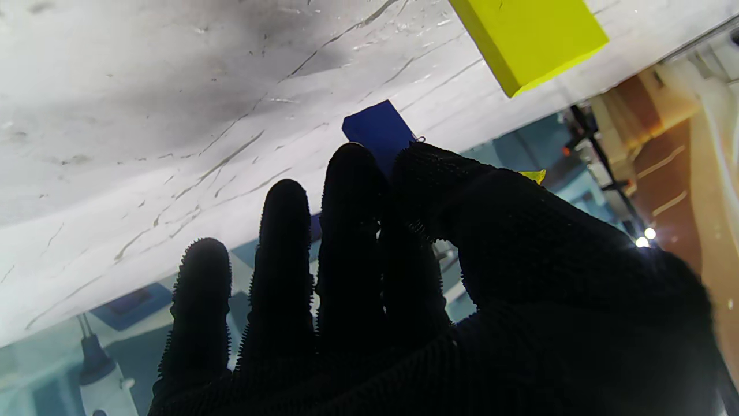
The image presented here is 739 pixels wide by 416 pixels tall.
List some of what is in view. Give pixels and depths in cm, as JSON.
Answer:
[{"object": "blue domino", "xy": [377, 134], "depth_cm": 10.4}, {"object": "yellow domino", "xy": [528, 37], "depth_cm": 6.1}]

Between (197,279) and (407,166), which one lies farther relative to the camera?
(197,279)

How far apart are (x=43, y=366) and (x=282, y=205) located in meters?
0.51

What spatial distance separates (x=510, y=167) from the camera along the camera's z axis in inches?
30.94

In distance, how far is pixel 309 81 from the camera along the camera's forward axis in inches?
4.07

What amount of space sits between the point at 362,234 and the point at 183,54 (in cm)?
6.8

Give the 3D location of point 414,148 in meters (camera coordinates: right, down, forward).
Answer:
(0.015, -0.017, 0.089)

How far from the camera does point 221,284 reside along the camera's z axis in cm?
12.0

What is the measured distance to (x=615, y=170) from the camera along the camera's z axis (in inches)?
37.32

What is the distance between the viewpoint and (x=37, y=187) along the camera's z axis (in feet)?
0.29

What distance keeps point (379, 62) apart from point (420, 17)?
2.0 cm

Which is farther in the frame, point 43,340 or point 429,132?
point 43,340

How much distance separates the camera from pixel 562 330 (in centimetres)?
4.7

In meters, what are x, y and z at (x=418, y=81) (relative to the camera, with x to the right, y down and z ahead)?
(0.027, -0.057, 0.143)

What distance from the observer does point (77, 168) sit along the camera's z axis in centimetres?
8.9

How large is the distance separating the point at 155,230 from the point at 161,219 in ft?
0.05

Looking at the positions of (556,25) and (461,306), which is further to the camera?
(461,306)

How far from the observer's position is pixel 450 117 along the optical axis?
0.741ft
